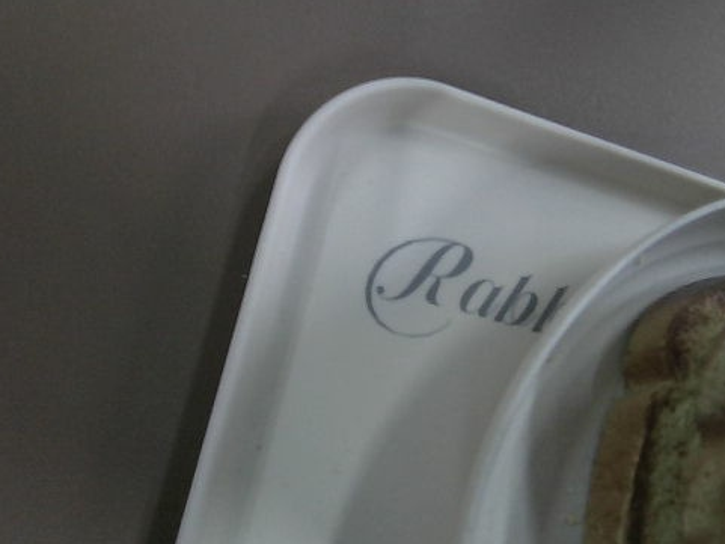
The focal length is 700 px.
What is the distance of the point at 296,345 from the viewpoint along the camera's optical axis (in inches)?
7.21

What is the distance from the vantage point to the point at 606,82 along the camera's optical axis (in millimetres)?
206

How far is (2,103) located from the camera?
0.169 m

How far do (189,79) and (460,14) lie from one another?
0.077 metres

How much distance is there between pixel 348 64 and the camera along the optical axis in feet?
0.619

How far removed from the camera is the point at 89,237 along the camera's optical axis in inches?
6.75

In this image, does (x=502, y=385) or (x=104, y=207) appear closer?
(x=104, y=207)

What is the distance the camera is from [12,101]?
0.556 feet

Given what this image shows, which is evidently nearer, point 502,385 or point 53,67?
point 53,67

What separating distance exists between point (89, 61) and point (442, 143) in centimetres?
9.3

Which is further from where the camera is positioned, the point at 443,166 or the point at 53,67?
the point at 443,166

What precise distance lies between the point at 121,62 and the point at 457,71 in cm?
8.8

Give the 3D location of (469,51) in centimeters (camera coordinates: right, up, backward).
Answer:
(3.0, 6.2, -19.6)

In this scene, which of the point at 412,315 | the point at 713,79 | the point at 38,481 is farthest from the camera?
the point at 713,79

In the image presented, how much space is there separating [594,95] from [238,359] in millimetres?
127

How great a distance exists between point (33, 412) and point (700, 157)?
0.655 ft

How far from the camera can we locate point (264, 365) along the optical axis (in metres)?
0.180

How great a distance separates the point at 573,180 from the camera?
0.669 feet

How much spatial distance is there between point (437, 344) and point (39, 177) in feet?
0.355

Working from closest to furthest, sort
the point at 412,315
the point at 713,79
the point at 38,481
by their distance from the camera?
the point at 38,481 → the point at 412,315 → the point at 713,79

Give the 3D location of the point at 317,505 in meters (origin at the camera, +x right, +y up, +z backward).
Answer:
(-0.012, -0.060, -0.182)

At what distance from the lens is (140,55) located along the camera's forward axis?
6.95 inches

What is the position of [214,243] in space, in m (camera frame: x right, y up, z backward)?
(-0.037, 0.007, -0.178)
